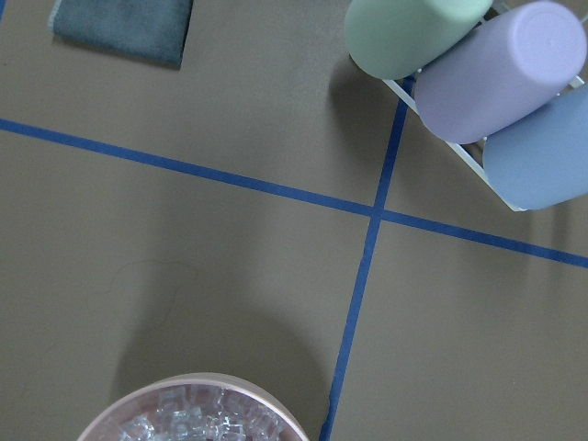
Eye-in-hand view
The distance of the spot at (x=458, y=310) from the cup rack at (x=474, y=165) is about 13.9 cm.
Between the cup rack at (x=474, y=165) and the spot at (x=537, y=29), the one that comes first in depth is the spot at (x=537, y=29).
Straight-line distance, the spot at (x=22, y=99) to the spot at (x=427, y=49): 36.9 cm.
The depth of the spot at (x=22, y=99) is 40.4 cm.
